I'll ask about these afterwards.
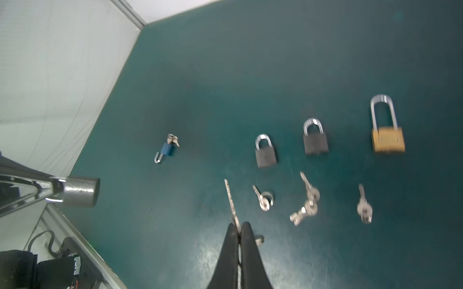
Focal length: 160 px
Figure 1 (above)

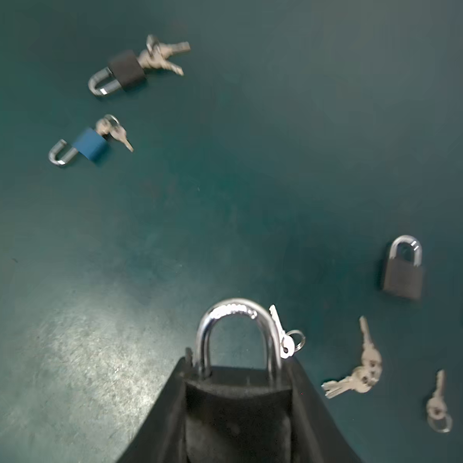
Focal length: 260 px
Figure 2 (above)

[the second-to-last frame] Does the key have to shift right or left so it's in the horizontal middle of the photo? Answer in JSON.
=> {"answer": "left"}
